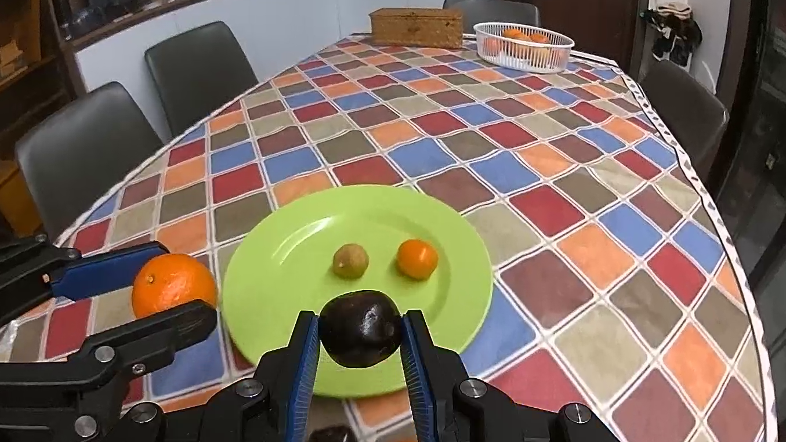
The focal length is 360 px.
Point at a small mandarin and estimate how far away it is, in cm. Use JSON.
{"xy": [417, 258], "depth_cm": 27.8}
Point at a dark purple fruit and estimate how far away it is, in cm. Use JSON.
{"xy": [362, 328], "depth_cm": 11.0}
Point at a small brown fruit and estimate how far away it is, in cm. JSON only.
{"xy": [350, 260], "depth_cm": 28.6}
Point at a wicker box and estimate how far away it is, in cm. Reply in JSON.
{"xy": [416, 28], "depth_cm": 86.7}
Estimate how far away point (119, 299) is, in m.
0.304
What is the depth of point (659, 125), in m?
0.492
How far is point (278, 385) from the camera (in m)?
0.082
